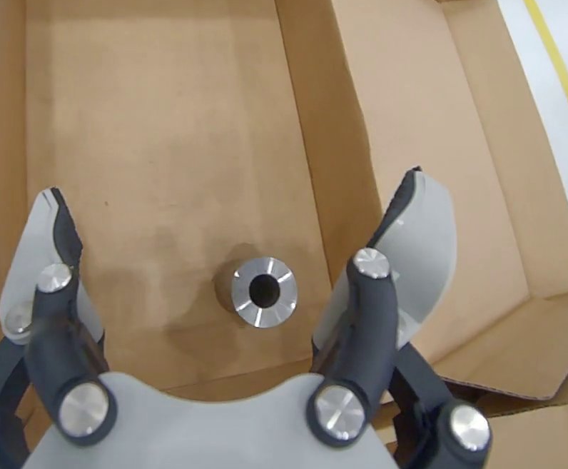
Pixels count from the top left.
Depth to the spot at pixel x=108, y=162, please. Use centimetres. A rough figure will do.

It's 21 centimetres away.

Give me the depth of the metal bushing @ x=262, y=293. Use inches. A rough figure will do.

8 inches, roughly.

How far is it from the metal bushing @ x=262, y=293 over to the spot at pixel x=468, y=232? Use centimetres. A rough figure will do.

I'd say 17 centimetres.

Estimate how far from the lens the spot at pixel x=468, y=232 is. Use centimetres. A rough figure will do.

The depth is 27 centimetres.

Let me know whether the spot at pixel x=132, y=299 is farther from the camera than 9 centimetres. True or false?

True.

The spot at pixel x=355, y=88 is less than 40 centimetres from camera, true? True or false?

True.

